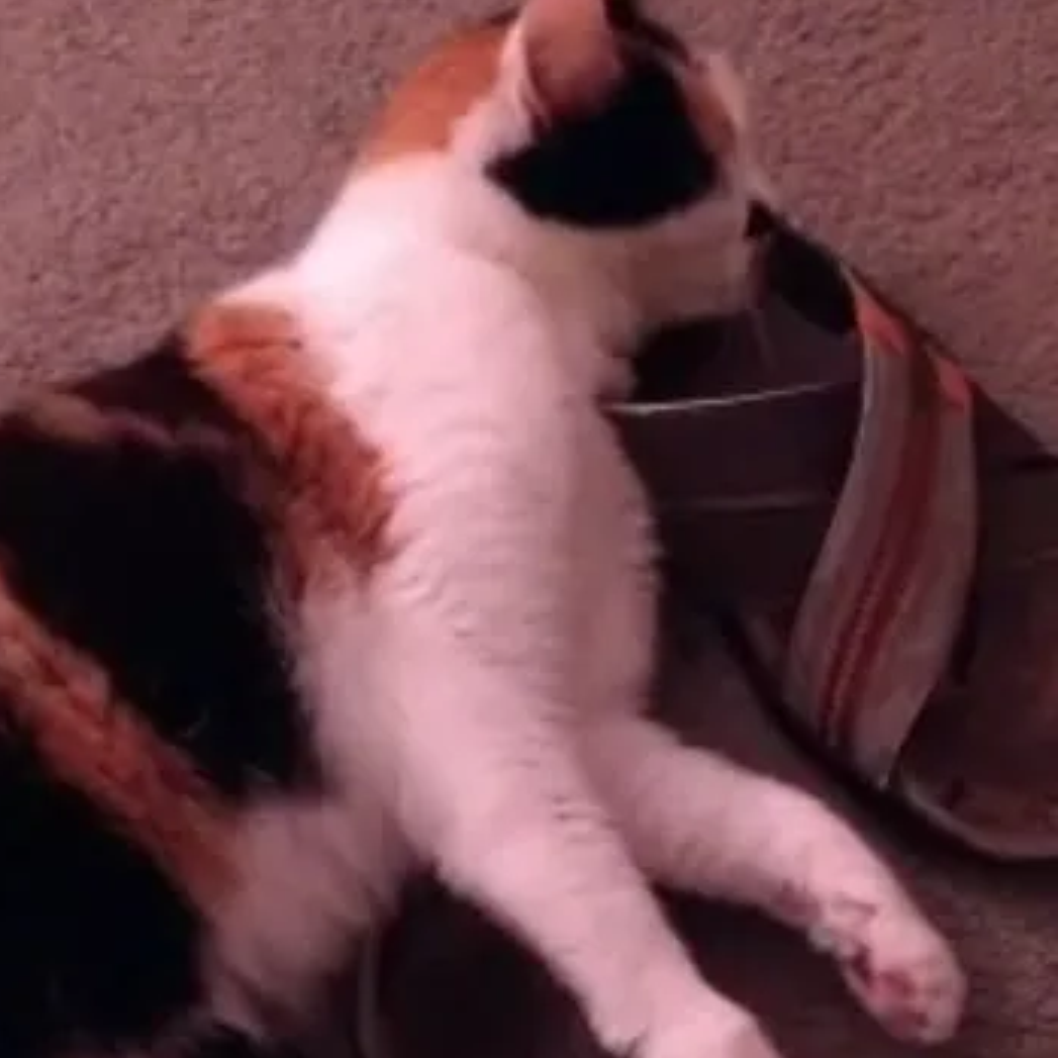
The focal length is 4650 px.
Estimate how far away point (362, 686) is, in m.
1.204
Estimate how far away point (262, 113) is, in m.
1.444
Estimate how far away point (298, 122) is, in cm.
144.1
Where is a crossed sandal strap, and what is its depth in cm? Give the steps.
Position in the image: (871, 516)
Endpoints: (780, 225), (889, 777)
Span in pixels = sqrt((889 - 780)^2 + (777 - 225)^2) = 563 px
Actual span ≈ 15.4 cm
Depth = focal length * actual span / span in pixels = 4650 * 15.4 / 563 = 127.2 cm
